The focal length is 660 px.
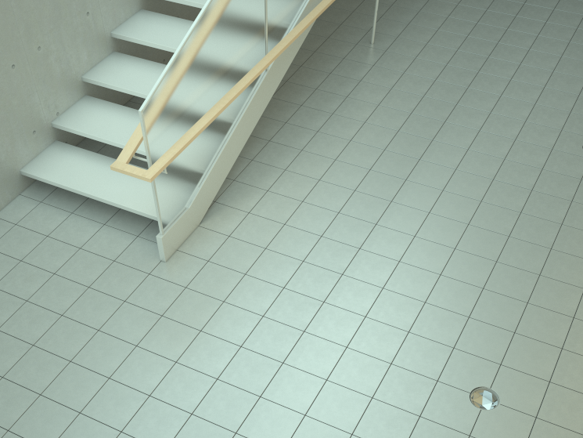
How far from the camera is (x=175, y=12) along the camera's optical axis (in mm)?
7424

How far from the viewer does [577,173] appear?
6.10 m

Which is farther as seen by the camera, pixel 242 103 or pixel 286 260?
pixel 242 103

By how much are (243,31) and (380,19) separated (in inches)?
124

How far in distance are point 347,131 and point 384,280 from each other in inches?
76.9

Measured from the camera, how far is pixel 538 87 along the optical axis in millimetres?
7182

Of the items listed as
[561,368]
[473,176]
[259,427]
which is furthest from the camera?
[473,176]

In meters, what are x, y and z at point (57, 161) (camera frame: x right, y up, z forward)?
(-1.95, 0.46, 5.91)

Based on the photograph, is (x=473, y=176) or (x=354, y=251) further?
(x=473, y=176)

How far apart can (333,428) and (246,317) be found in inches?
43.8

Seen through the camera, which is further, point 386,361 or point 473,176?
point 473,176

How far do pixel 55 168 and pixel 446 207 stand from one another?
127 inches

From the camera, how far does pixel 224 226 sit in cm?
553

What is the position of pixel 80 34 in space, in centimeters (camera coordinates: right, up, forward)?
(-176, 145, 620)

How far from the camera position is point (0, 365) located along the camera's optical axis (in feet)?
14.3

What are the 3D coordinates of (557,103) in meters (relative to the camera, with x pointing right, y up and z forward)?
(2.46, 0.99, 6.96)

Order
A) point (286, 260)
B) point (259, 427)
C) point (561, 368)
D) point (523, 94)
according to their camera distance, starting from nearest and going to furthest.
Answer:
point (259, 427), point (561, 368), point (286, 260), point (523, 94)

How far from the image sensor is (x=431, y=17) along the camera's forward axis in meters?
8.32

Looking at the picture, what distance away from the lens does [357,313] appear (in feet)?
15.7

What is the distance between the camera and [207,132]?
5365mm

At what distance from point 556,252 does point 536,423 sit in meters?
1.66

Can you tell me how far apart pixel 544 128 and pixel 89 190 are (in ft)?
13.2

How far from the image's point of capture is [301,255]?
5258mm
